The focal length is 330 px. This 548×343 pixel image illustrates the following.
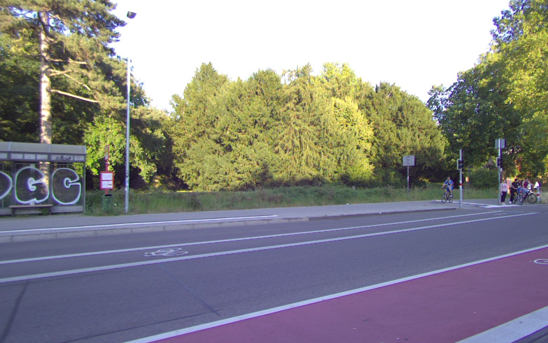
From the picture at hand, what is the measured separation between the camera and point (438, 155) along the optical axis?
46.3m

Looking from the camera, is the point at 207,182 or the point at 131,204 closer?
the point at 131,204

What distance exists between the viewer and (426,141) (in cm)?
4596

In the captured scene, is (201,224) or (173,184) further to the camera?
(173,184)

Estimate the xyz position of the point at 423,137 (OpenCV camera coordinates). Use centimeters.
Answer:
(2000, -430, 4459)

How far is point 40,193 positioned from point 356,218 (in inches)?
540

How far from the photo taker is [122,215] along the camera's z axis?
13.0 m

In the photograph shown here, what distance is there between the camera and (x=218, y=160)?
41.8 meters

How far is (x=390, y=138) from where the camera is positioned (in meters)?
44.6

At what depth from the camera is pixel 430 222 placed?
12.0 metres

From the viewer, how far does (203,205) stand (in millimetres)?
16562

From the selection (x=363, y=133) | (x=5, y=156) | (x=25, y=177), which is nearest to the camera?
(x=5, y=156)

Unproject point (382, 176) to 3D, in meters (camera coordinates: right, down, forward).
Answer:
(14.52, 0.60, 44.55)

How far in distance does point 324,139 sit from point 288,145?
15.1 ft

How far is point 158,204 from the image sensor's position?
15.6 m

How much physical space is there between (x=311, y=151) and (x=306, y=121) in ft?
16.1

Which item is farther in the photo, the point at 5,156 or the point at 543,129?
the point at 543,129

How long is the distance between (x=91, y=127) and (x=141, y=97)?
7488 millimetres

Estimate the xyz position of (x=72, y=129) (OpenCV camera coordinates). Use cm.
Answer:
(-2356, -476, 3811)

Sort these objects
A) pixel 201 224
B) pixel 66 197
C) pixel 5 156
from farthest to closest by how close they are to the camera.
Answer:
pixel 66 197
pixel 5 156
pixel 201 224

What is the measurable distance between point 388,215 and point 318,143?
91.1 feet

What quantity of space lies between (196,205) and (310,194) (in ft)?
24.8

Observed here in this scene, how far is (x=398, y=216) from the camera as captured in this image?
14.5 meters
